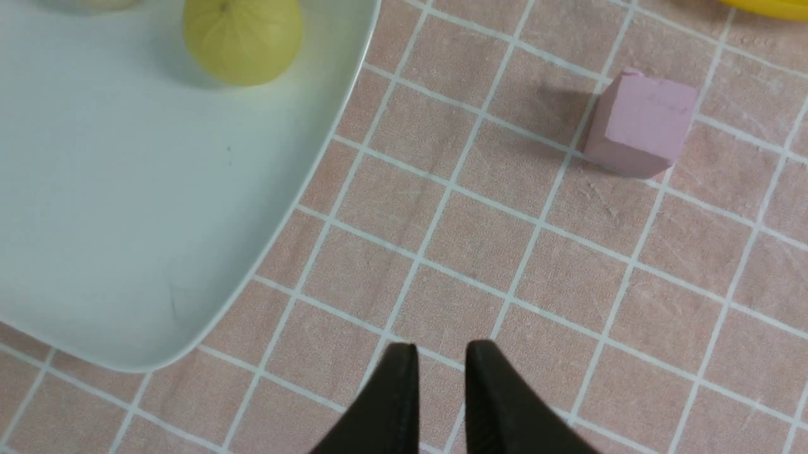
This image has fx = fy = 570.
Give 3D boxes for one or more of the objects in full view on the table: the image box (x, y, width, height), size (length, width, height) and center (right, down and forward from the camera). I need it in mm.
pink block: [584, 69, 115, 109], [40, 39, 35], [108, -46, 271] mm

